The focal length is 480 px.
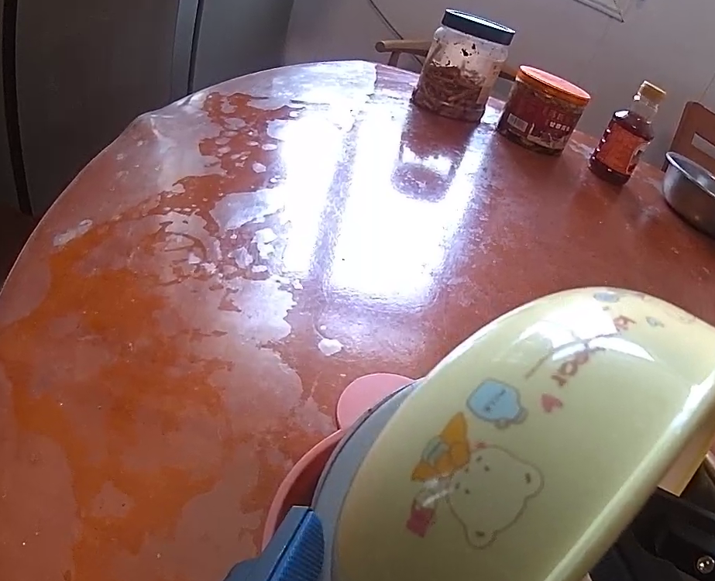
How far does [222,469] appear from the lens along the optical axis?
0.615 feet

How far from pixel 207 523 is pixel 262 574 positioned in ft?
0.33

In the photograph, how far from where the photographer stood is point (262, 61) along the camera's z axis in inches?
47.07

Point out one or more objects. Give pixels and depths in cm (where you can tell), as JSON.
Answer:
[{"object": "pink dish", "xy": [369, 394]}, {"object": "round orange table", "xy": [168, 328], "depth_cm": 24.0}, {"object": "sauce bottle", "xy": [625, 135], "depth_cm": 52.2}, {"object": "yellow plastic bowl", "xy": [493, 461], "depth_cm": 7.4}]

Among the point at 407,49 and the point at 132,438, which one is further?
the point at 407,49

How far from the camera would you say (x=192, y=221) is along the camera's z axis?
1.033 feet

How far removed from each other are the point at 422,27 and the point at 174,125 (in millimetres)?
1076

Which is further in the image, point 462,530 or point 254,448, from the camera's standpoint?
point 254,448

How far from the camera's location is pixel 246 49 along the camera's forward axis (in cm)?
106.4

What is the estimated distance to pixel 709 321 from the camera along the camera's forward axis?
0.36 meters

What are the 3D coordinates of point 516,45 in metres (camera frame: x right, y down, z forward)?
(0.417, -0.751, 1.224)

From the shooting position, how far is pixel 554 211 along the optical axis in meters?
0.44

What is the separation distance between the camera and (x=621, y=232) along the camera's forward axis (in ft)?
1.48

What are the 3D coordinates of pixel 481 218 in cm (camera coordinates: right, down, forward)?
(10.2, -6.3, 39.0)

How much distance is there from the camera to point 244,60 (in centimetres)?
107.6

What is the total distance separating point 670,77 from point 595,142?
0.82 m

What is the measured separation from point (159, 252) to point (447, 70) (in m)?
0.43

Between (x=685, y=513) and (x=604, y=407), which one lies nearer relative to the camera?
(x=604, y=407)
